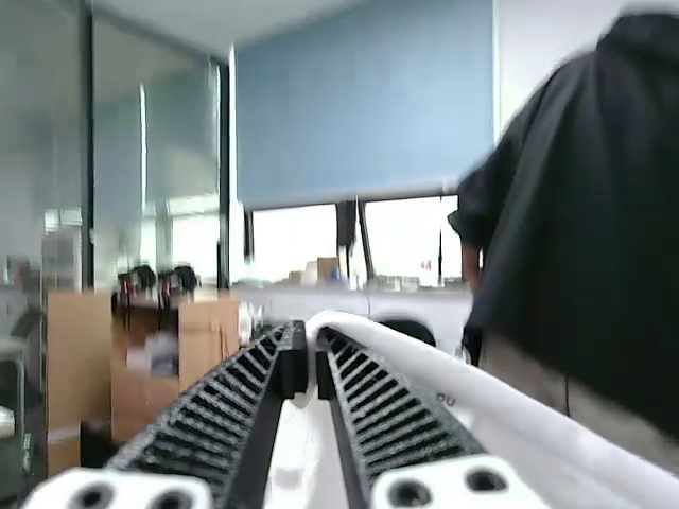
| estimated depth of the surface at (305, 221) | 2.82 metres |
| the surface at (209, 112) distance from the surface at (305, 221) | 1.16 metres |
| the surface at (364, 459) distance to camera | 0.08 metres |
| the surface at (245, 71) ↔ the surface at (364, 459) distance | 3.37 metres |
